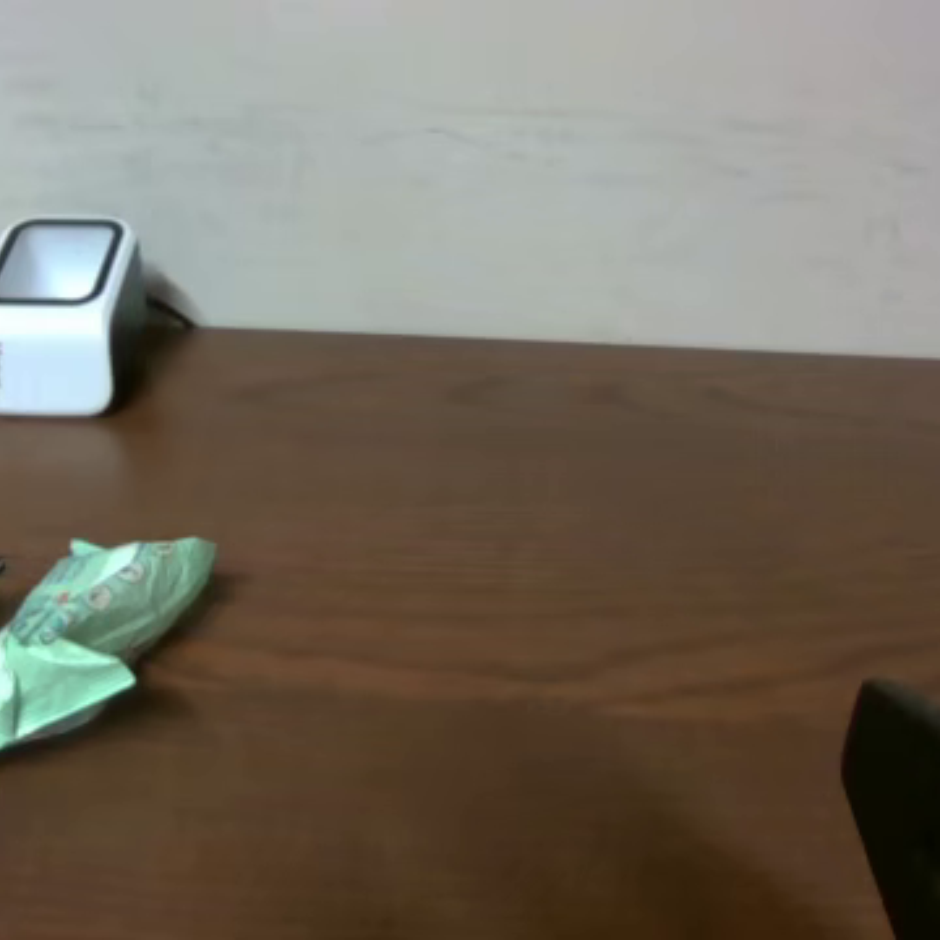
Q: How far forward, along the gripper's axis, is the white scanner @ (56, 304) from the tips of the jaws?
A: 0.394 m.
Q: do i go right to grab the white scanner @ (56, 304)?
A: No.
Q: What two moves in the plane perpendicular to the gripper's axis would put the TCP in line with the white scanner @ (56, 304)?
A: 0.192 m left, 0.042 m down.
